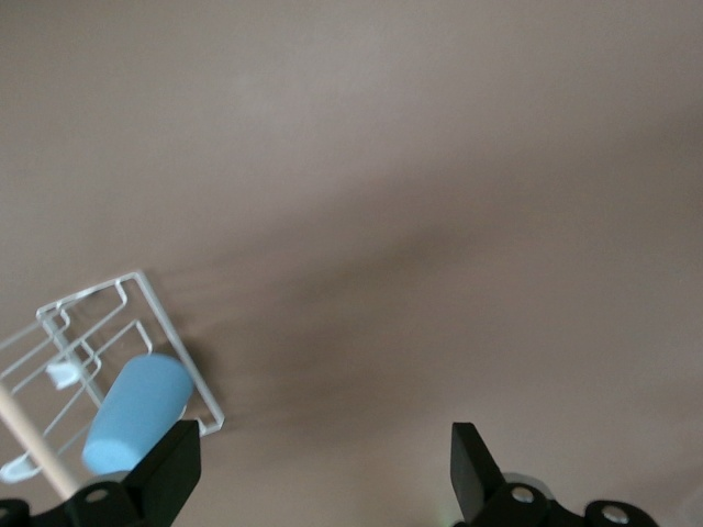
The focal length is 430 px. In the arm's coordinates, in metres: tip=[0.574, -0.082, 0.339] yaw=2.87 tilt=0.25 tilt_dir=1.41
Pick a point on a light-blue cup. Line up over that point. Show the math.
Light-blue cup: at (147, 397)
Spot straight below the gripper: (336, 224)
Offset right in the picture: about -0.201 m
Offset up in the picture: about -0.156 m
Picture right, in the arm's axes = (cos(yaw), sin(yaw)) = (cos(2.87), sin(2.87)) = (-0.963, 0.268)
Picture up, in the arm's axes = (-sin(yaw), cos(yaw)) = (-0.268, -0.963)
Move = offset right * picture right + offset up * picture up = -0.201 * (-0.963, 0.268) + (-0.156) * (-0.268, -0.963) = (0.235, 0.096) m
Goal = tip + move = (0.574, -0.082) + (0.235, 0.096) = (0.809, 0.014) m
Distance to move = sqrt(0.235^2 + 0.096^2) = 0.254 m
Lined up before the move (within 0.02 m)? 0.254 >= 0.02, so no
